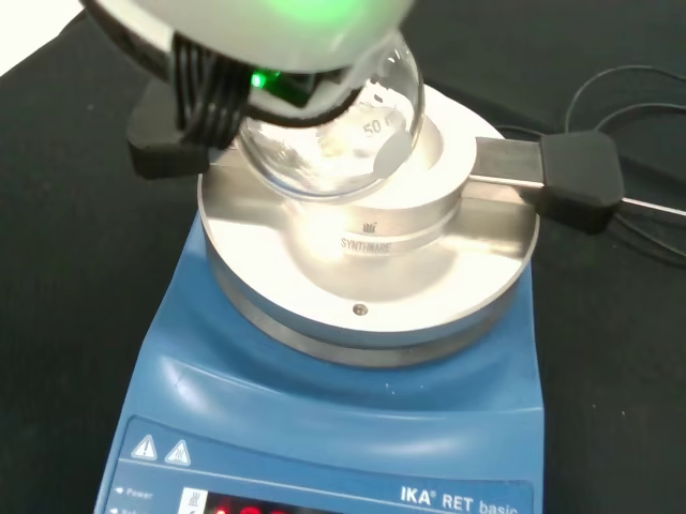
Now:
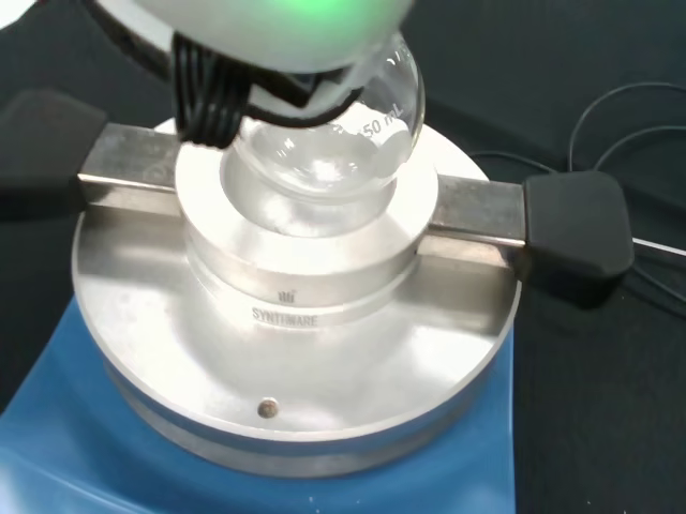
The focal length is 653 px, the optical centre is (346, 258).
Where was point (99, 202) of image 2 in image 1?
[217, 163]
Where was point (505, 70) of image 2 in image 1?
[508, 57]
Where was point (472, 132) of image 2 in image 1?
[482, 111]
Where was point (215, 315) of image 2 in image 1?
[312, 245]
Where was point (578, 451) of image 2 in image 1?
[582, 364]
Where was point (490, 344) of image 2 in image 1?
[519, 262]
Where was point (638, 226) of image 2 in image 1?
[626, 187]
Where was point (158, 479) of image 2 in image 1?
[271, 370]
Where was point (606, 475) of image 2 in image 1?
[605, 382]
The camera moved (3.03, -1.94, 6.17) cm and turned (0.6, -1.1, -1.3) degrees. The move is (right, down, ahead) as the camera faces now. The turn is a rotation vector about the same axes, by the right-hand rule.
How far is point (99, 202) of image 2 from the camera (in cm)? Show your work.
Same point in image 1: (217, 163)
Lens distortion: small
Without the rotation = (217, 163) rotated by (-0.6, 1.1, 1.3) degrees = (232, 168)
Shift in x = 232 - 99 = 133 px
Pixels from centre = 232 - 346 = -114 px
Depth = (focal length * move right - pixels from centre * move ahead) / shift = (653 * 3.03 - (-114) * 6.17) / 133 = (1978.59 - (-703.38)) / 133 = 2681.97 / 133 = 20.2 cm
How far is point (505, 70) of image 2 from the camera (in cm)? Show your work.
Same point in image 1: (508, 57)
Lens distortion: small
Without the rotation = (508, 57) rotated by (-0.6, 1.1, 1.3) degrees = (525, 67)
Shift in x = 525 - 505 = 20 px
Pixels from centre = 525 - 346 = 179 px
Depth = (focal length * move right - pixels from centre * move ahead) / shift = (653 * 3.03 - 179 * 6.17) / 20 = (1978.59 - 1104.43) / 20 = 874.16 / 20 = 43.7 cm
